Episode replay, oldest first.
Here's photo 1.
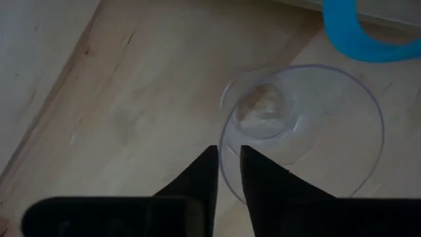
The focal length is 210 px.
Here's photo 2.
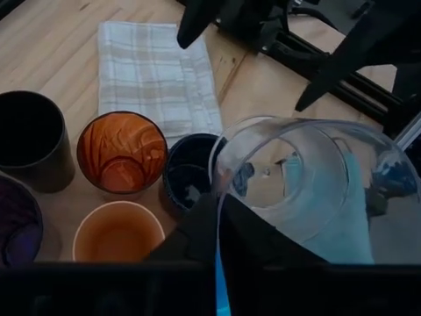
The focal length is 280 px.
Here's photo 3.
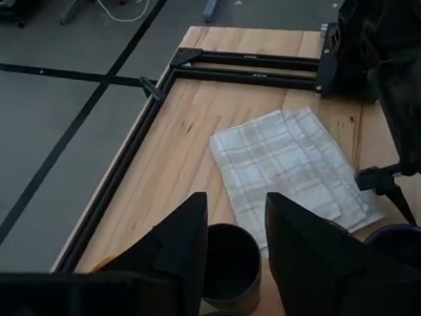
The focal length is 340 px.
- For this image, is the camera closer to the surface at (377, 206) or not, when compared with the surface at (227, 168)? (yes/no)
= yes
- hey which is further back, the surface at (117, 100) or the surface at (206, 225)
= surface at (117, 100)
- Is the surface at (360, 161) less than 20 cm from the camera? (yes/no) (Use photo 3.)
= no
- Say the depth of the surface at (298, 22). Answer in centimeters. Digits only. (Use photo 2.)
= 66
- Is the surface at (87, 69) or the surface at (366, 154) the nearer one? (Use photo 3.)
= surface at (366, 154)
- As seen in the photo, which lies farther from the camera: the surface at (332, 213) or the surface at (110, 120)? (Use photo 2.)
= surface at (110, 120)
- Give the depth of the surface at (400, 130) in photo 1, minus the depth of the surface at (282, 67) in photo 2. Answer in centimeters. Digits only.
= -42
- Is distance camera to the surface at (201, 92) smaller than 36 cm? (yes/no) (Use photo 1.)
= yes
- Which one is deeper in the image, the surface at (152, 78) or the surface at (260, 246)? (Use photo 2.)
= surface at (152, 78)
